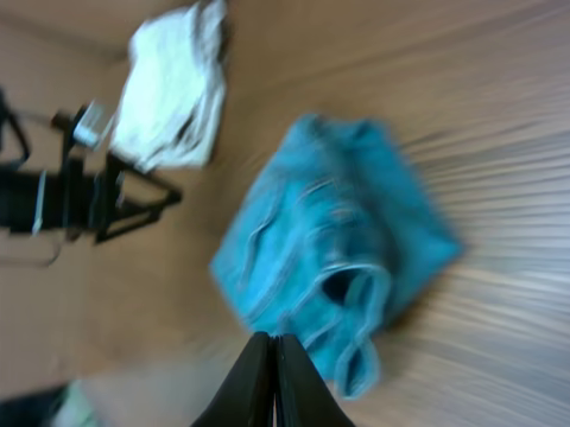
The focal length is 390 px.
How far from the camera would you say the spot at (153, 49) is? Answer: 25.7 in or so.
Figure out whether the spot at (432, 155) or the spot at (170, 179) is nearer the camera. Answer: It's the spot at (432, 155).
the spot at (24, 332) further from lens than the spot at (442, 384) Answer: yes
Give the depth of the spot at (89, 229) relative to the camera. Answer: Around 12.7 in.
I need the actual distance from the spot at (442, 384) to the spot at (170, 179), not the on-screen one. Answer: 20.9 in
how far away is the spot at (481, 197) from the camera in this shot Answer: It's about 13.0 in away.
